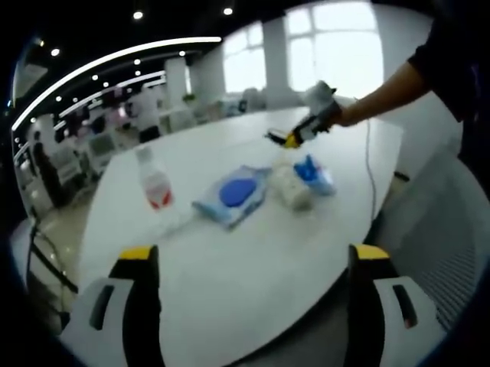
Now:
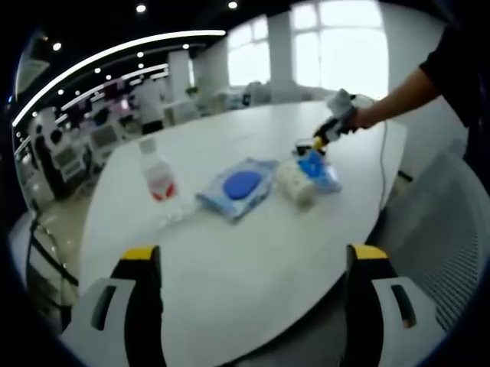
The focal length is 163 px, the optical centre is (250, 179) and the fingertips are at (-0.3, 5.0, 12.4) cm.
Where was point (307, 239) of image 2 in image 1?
[303, 243]
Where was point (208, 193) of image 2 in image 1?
[204, 200]
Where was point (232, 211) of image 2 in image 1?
[227, 218]
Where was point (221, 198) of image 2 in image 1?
[217, 205]
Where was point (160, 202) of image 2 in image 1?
[157, 210]
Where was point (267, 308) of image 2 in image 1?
[265, 312]
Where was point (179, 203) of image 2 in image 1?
[176, 211]
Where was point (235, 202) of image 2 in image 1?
[230, 209]
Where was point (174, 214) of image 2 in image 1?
[172, 222]
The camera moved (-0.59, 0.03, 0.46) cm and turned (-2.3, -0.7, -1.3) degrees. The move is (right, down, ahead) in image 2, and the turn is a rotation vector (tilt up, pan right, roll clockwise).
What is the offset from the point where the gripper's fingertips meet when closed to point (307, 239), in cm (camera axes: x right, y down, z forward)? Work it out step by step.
Match in image 1: (303, 243)
Lens distortion: small
With the camera's turn undone = (303, 243) rotated by (2.3, 0.7, 1.3) degrees = (303, 237)
Disparity in x = 303 - 307 = -4 px, too small to triangulate
Depth: about 25.4 cm
Right of the camera: about 9.7 cm
Down from the camera: about 10.3 cm
Offset = (right, down, depth) - fingertips = (9.7, 10.3, 25.4) - (-0.3, 5.0, 12.4) = (10.0, 5.3, 13.0) cm
Would closing now pinch that exact spot? no
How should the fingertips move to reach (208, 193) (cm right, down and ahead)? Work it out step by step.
Match in image 1: (204, 200)
Lens distortion: small
With the camera's turn undone = (204, 200) rotated by (2.3, 0.7, 1.3) degrees = (206, 192)
Disparity in x = 206 - 208 = -2 px, too small to triangulate
Depth: about 35.4 cm
Right of the camera: about -9.4 cm
Down from the camera: about 3.0 cm
Offset = (right, down, depth) - fingertips = (-9.4, 3.0, 35.4) - (-0.3, 5.0, 12.4) = (-9.1, -2.0, 23.0) cm
Would closing now pinch that exact spot? no
